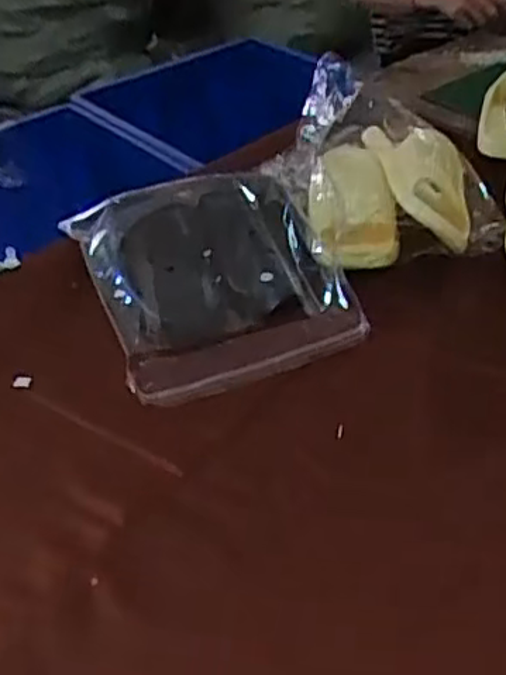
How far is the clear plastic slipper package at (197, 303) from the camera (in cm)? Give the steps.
Opposite edges: (126, 381), (351, 287)
Real span ≈ 25.8 cm
Apparent span = √((351 - 126)² + (381 - 287)²) = 244 px
Focal length ≈ 790 px
Distance = focal length × real span / apparent span = 790 × 25.8 / 244 = 83.5 cm
